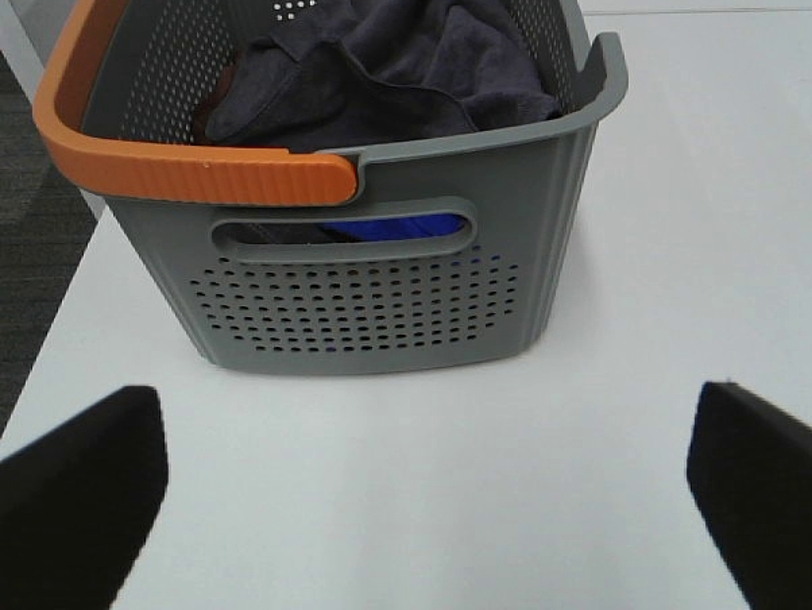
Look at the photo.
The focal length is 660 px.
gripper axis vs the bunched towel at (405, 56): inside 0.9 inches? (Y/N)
N
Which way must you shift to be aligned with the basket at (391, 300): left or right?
Left
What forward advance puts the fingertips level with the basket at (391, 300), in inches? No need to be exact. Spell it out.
Nine inches
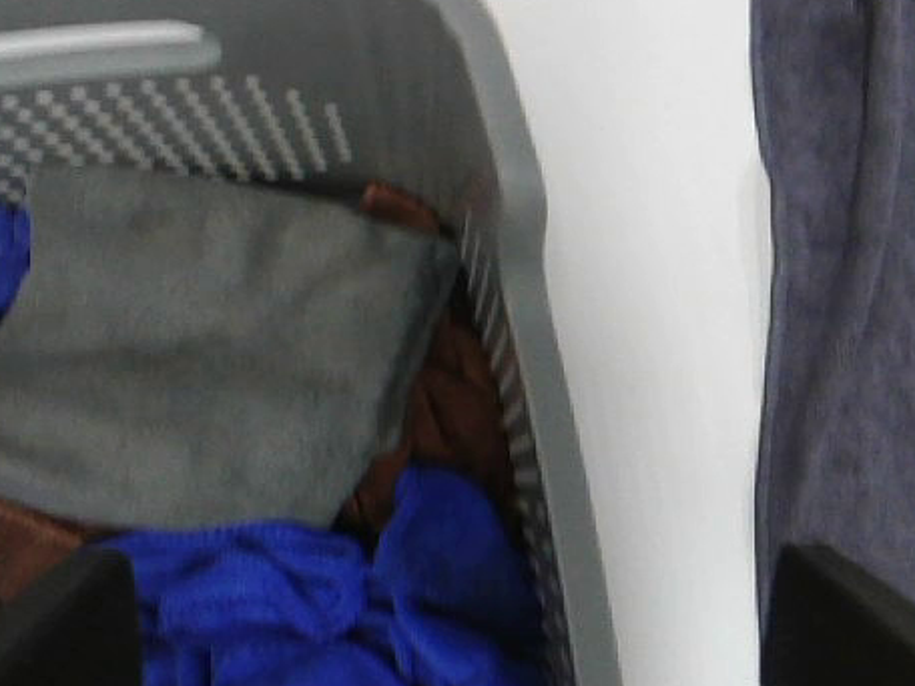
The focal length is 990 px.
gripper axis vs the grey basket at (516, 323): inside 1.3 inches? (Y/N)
Y
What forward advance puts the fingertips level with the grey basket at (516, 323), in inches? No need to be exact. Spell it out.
Five inches
